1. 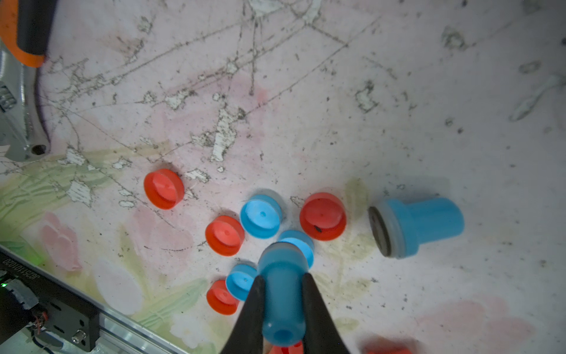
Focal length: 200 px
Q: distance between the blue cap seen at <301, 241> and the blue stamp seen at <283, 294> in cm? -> 4.4
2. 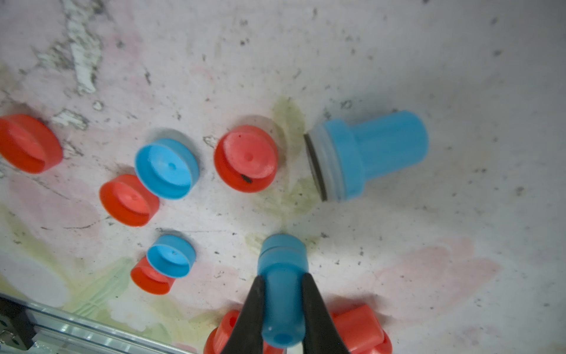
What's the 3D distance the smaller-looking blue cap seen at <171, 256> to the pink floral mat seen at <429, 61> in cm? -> 15.4
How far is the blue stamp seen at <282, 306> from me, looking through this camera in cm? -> 7.3
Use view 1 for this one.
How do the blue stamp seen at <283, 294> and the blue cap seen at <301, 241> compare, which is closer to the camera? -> blue stamp
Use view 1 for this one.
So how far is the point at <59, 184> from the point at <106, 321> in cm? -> 15.7
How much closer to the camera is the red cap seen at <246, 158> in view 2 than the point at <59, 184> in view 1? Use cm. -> 8.3
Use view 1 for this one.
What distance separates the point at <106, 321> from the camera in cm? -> 22.2
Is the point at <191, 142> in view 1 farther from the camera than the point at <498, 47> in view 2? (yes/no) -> yes
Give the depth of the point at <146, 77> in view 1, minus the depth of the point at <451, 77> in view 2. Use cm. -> 5.3
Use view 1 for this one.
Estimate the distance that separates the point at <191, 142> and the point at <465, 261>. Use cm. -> 17.2
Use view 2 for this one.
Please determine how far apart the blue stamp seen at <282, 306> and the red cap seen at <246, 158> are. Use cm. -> 5.5
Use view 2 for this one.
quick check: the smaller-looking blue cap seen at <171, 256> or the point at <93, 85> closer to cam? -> point at <93, 85>
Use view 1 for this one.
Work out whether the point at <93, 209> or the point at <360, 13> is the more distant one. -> point at <93, 209>
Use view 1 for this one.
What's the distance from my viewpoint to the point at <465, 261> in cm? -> 10.9
